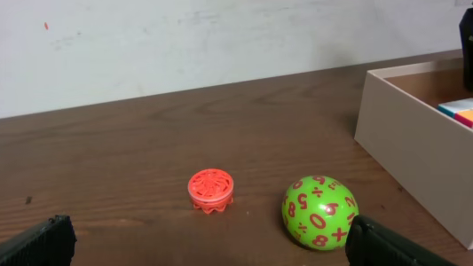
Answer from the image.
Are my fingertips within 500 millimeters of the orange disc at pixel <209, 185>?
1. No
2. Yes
2
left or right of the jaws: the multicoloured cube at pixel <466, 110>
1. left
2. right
2
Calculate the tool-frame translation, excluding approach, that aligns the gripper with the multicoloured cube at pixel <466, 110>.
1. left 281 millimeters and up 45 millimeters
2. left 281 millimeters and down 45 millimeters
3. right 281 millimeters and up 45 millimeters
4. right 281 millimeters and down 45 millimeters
4
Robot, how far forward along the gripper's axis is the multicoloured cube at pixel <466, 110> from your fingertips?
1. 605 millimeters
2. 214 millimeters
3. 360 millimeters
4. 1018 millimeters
2
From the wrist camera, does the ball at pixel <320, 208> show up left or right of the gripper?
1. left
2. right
2
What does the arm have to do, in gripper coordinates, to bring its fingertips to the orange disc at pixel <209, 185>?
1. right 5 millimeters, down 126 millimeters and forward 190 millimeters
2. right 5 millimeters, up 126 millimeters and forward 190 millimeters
1
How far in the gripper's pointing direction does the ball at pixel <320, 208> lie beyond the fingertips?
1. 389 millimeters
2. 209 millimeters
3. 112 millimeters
3
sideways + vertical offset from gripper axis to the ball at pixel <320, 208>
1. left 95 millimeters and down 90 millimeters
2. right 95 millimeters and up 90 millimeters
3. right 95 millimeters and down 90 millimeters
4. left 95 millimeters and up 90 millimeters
3
